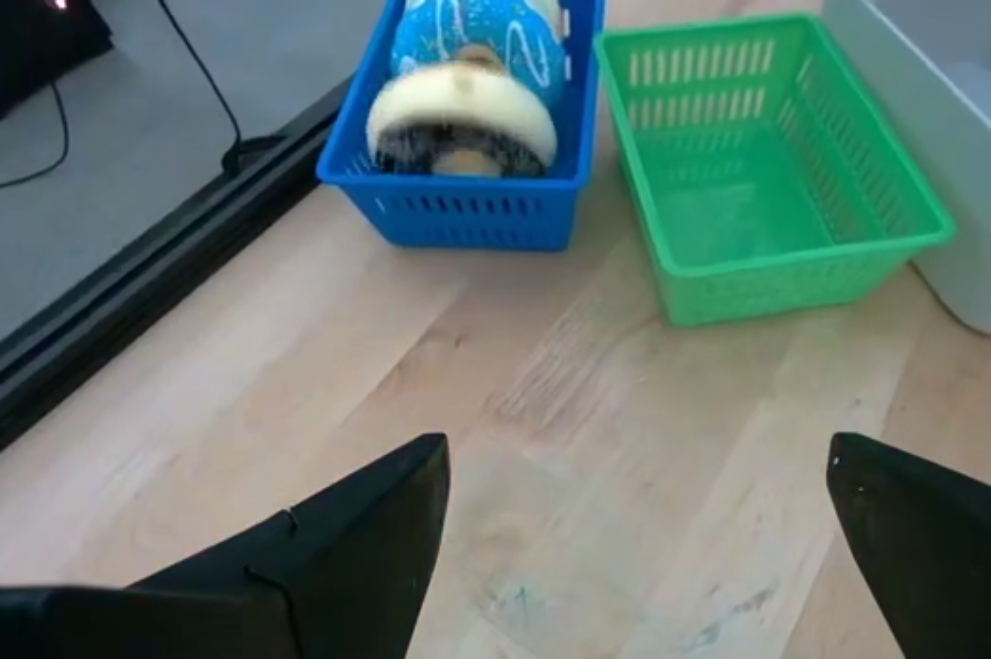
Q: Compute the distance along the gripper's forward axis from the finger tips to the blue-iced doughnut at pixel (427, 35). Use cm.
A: About 21.4 cm.
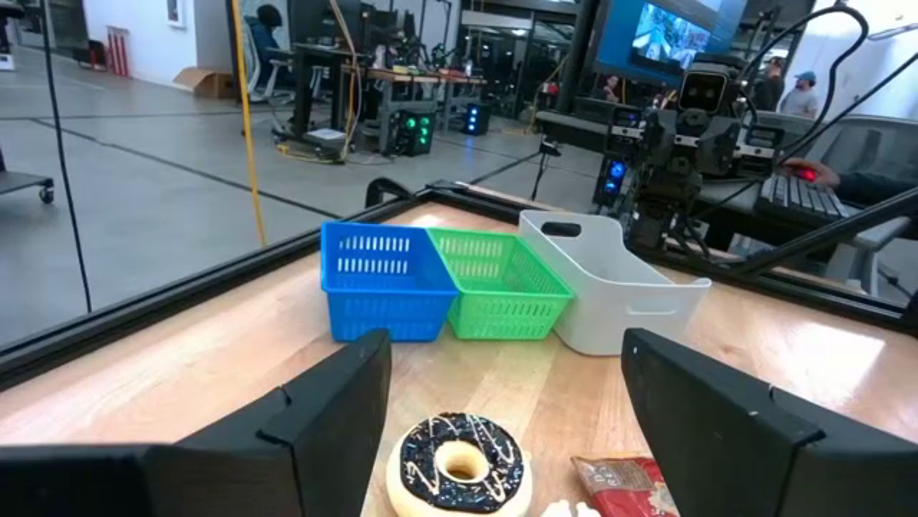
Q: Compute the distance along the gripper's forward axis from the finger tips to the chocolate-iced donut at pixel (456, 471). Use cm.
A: About 10.8 cm.
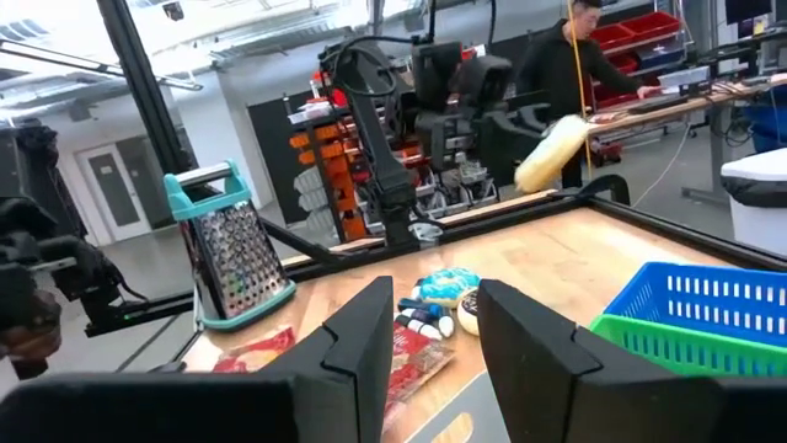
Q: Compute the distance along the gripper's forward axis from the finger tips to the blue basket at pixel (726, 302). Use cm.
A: About 20.5 cm.
